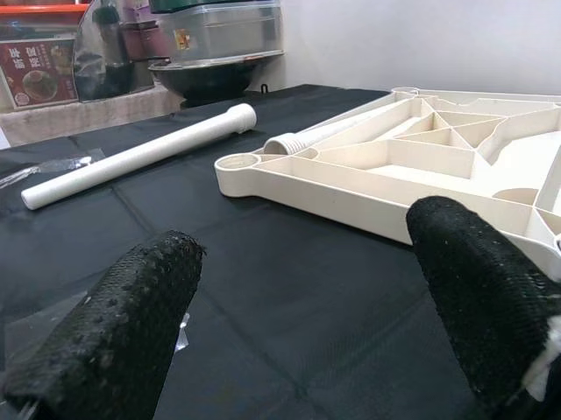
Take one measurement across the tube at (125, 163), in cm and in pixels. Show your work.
Actual size ~ 37.5 cm
Edge pixels: (25, 204), (255, 112)
Size in the image = sqrt((255 - 25)**2 + (204 - 112)**2) = 248 px
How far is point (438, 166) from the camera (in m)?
0.42
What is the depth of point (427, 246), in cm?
9.1
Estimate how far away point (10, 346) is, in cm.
23.8
